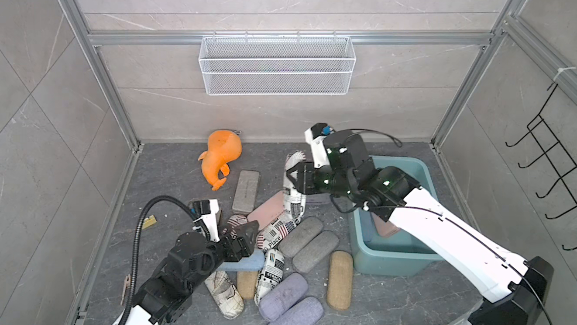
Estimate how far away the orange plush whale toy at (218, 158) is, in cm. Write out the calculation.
True span ≈ 21.0 cm
Opposite edges: (207, 185), (229, 130)
Span in pixels = √((229 − 207)² + (185 − 130)²) = 59 px
Focal length ≈ 320 px
Depth = focal length × true span / span in pixels = 320 × 21.0 / 59 = 113.9 cm
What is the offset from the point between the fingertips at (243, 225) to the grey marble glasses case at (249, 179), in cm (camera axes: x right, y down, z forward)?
-0.8, -9.7, 31.7
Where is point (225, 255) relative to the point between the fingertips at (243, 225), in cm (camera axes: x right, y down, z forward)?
-3.0, 4.9, -9.2
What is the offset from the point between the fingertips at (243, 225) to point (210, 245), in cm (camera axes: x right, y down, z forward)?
-6.1, 2.5, -10.2
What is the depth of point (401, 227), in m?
0.515
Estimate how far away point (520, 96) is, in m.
0.871
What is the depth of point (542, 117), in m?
0.780
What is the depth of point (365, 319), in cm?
82.8
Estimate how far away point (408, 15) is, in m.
0.899
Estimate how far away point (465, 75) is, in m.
1.055
